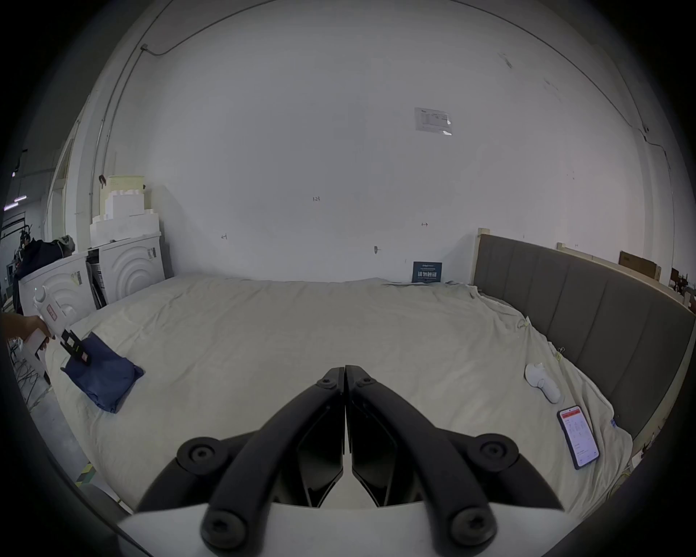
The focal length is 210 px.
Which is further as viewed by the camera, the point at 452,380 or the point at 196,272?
the point at 196,272

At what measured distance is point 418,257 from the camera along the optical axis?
113.3cm

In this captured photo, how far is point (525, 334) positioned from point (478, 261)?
0.581m

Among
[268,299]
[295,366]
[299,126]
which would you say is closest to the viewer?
[295,366]

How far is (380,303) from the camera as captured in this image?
82.0cm

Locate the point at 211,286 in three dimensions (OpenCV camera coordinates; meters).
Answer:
(-0.764, 0.040, 0.993)

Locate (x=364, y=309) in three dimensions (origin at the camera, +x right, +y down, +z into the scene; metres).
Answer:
(0.061, 0.115, 0.774)

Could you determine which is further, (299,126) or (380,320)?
(299,126)

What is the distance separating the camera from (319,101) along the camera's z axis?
2.975 feet

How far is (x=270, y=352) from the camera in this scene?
1.655ft

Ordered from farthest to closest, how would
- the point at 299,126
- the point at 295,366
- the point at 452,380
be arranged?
1. the point at 299,126
2. the point at 295,366
3. the point at 452,380

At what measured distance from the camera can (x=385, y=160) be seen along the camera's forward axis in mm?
996

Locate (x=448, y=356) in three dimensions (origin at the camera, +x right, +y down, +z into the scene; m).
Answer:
(0.264, 0.203, 0.475)

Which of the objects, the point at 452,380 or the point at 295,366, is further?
the point at 295,366

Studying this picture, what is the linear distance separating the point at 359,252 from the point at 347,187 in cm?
37.3

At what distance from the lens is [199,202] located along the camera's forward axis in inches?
44.57

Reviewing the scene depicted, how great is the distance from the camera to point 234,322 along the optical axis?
0.634m

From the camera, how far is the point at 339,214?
43.34 inches

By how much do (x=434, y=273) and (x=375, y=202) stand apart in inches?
21.02

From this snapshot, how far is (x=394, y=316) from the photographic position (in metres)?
0.708

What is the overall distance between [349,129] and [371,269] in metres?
0.816

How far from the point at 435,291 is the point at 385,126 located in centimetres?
94.0

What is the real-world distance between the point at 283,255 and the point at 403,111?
44.16 inches
